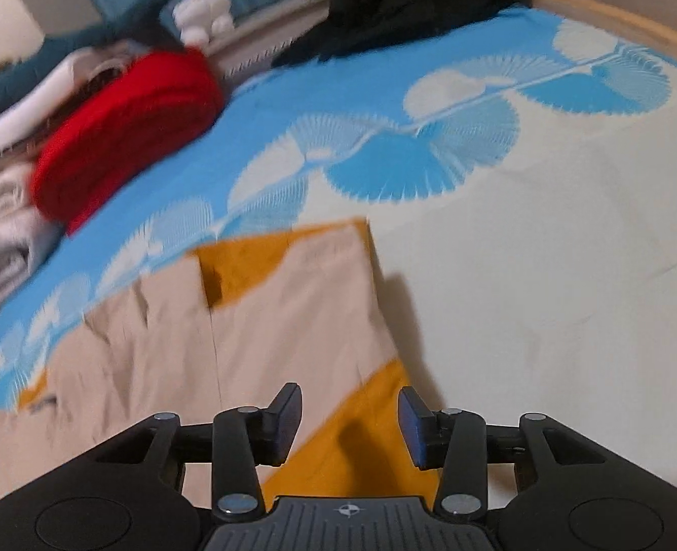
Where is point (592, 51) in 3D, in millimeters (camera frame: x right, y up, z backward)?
(405, 378, -434)

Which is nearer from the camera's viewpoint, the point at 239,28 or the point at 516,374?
the point at 516,374

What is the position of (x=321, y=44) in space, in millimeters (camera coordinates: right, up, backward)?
(-49, 611, -866)

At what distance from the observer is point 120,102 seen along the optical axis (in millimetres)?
693

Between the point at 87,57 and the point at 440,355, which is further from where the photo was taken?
the point at 87,57

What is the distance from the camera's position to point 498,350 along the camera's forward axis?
0.23 m

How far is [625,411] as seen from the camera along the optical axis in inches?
6.68

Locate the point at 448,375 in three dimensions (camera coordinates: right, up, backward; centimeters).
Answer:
(7.3, -6.6, -23.8)

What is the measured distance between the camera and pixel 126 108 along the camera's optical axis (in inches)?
27.73

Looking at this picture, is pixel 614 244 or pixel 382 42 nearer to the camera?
pixel 614 244

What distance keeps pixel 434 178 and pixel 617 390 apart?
0.878 ft

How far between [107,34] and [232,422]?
113.9 centimetres

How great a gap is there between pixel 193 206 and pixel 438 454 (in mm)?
581

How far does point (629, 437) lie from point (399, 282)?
0.689 feet

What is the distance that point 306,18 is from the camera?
1086 millimetres

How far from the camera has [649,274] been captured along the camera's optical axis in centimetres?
21.2

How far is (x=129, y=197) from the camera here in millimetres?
792

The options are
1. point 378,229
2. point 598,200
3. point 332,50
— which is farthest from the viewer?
point 332,50

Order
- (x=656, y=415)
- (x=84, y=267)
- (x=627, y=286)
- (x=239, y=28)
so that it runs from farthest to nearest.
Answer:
(x=239, y=28), (x=84, y=267), (x=627, y=286), (x=656, y=415)

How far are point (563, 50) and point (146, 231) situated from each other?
782 millimetres

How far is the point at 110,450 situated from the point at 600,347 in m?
0.26

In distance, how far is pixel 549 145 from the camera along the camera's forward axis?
0.34m

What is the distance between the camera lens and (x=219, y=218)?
50.9 cm
